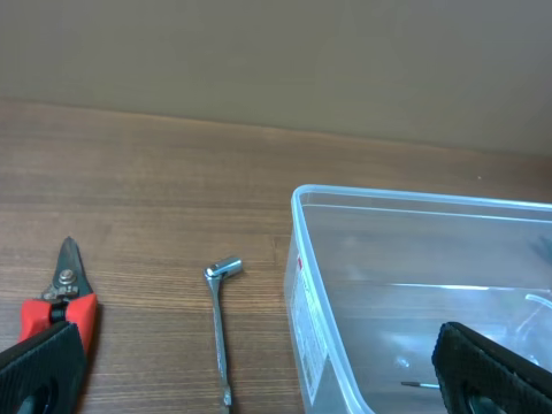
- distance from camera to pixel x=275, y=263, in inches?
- 14.0 inches.
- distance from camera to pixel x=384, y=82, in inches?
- 23.5 inches.
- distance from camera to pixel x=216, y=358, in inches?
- 10.5 inches.
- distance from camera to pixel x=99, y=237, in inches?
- 13.6 inches.
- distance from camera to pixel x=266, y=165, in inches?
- 20.2 inches.
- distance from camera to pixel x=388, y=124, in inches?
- 25.4 inches.
